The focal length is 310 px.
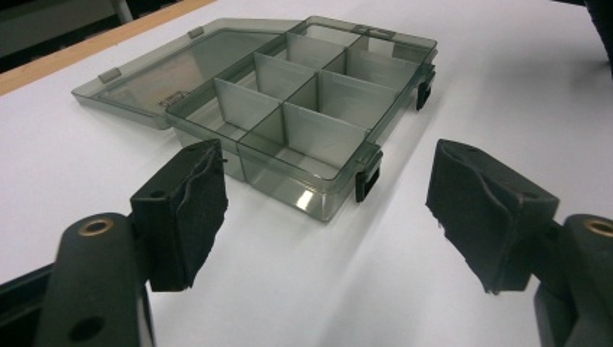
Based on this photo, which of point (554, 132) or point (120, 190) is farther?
point (554, 132)

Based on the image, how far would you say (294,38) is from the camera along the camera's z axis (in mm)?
292

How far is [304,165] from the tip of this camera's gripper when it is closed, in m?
0.118

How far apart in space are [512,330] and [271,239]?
13.1 centimetres

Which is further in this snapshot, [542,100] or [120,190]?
[542,100]

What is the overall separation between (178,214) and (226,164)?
5.66 inches

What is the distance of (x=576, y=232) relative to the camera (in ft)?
0.218

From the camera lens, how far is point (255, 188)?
0.703 feet

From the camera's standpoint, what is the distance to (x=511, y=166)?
226 millimetres

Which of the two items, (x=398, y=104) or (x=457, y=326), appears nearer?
(x=457, y=326)

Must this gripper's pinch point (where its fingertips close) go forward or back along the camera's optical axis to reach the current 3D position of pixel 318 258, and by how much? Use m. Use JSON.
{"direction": "forward", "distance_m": 0.067}

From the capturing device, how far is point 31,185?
0.221 m

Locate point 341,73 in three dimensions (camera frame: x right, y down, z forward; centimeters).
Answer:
(3.1, -8.9, 27.6)

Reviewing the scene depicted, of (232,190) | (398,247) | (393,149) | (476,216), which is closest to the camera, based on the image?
(476,216)

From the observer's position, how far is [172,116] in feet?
0.685

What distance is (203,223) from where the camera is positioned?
0.280ft

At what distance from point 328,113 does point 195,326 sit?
0.181 metres

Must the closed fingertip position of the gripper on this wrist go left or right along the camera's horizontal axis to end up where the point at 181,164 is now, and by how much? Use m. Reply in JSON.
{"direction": "left", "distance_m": 0.044}

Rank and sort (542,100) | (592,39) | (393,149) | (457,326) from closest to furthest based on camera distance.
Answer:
(457,326)
(393,149)
(542,100)
(592,39)

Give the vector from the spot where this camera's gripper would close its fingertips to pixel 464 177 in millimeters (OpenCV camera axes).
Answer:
(34, -1, -25)

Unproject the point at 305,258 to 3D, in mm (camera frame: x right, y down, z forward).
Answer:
(0, 48, 179)

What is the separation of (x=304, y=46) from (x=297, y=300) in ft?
0.736

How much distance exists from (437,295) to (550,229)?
10.3cm

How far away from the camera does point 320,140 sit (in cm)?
21.8

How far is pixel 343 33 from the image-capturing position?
1.008ft

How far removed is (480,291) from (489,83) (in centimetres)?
22.8

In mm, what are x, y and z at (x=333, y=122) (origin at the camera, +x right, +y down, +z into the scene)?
(17, -33, 200)
